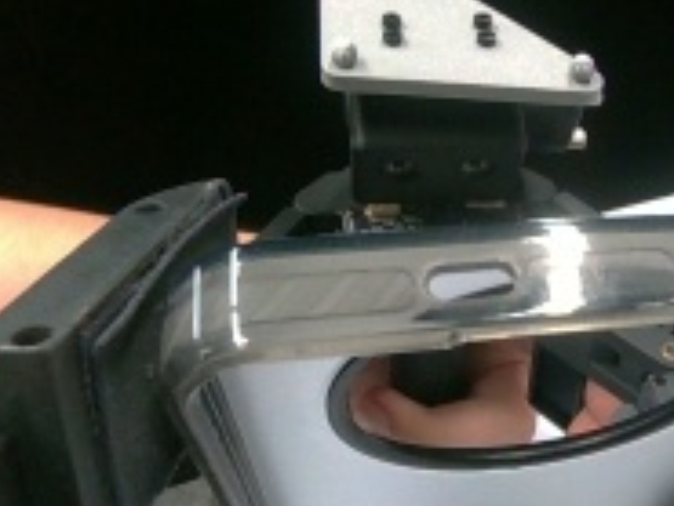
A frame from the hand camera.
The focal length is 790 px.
The extra depth of pixel (664, 9) over pixel (602, 285) is 94.6 cm.
The camera's distance to the round cut-out at pixel (530, 398) comes out to 20.9 cm.
The picture puts pixel (27, 453) at a depth of 7.9 cm.
The z-distance from the camera to pixel (395, 140) is 17.1 cm.
distance from pixel (27, 453) to pixel (602, 285) is roughly 5.4 cm
distance from pixel (373, 300) to the round cut-out at pixel (530, 398) is roughly 14.8 cm
The camera sees pixel (493, 118) at a depth of 17.1 cm.
